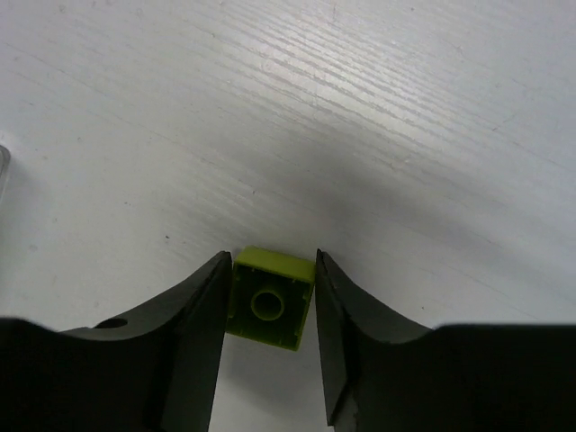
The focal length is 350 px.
Query: How far apart are the surface at 306,99 and the surface at 88,157 in real space, point to point? Measure in centimetres.
Result: 10.0
Query: Which has the larger distance to the camera, the surface at 499,193 or the surface at 18,225?
Result: surface at 18,225
Query: Report the depth value at the surface at 306,99. Measure in centimetres.
Result: 13.9
